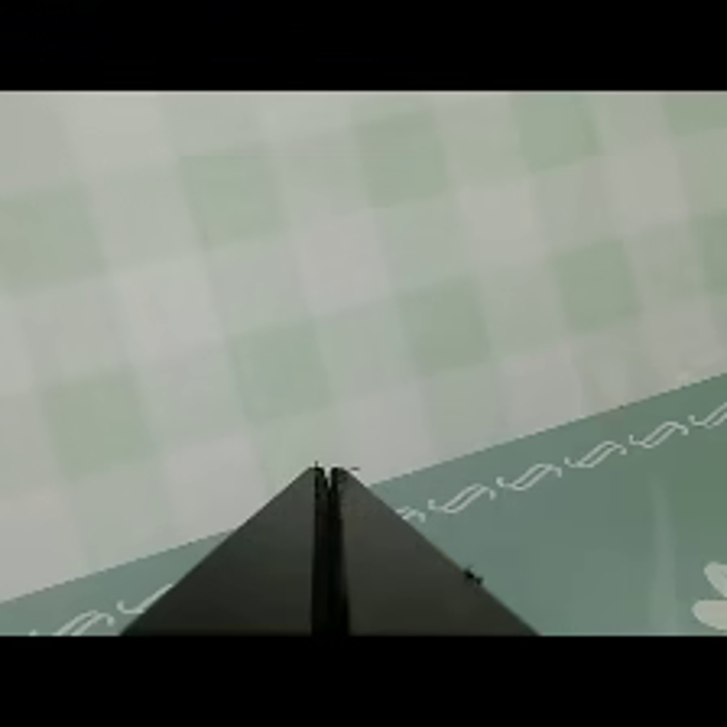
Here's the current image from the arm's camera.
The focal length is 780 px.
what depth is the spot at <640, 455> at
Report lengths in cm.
37.5

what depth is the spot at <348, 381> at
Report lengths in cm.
34.3

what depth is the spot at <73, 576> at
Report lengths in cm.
31.6

